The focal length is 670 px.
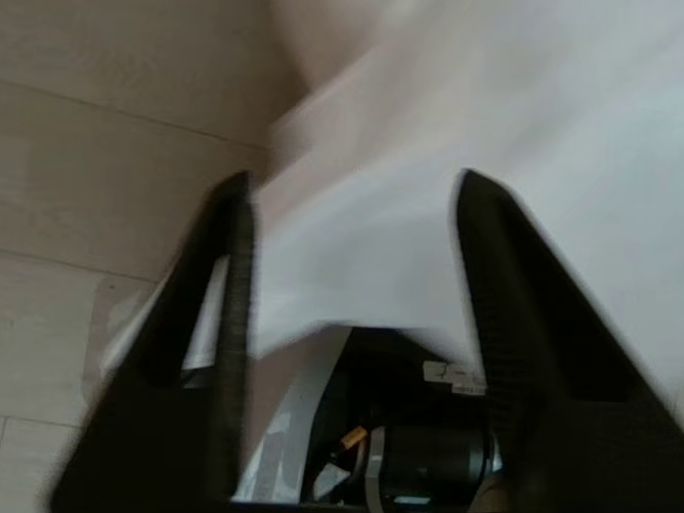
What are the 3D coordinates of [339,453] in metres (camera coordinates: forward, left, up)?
(0.740, 0.003, -0.214)

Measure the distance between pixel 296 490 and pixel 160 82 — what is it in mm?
509

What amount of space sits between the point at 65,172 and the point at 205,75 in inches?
8.40

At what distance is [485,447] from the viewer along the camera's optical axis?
791 mm

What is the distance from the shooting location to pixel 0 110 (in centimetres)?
77.0

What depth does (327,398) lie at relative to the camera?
0.72m

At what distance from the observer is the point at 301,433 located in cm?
69.0

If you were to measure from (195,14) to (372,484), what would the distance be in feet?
1.97

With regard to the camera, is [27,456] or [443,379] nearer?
[443,379]

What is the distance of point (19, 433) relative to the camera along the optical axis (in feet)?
2.72

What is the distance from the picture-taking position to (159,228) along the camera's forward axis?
839 millimetres

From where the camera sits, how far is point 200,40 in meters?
0.82

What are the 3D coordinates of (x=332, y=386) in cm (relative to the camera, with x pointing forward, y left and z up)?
(72.2, 1.0, -13.9)

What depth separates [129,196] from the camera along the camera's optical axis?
824 mm

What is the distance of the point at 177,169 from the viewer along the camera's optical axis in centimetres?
83.6

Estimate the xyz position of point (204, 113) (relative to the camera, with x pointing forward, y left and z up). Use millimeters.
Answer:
(835, 175, 183)

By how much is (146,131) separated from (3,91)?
175 mm

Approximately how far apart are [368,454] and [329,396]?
0.279ft

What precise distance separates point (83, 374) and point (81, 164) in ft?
0.88
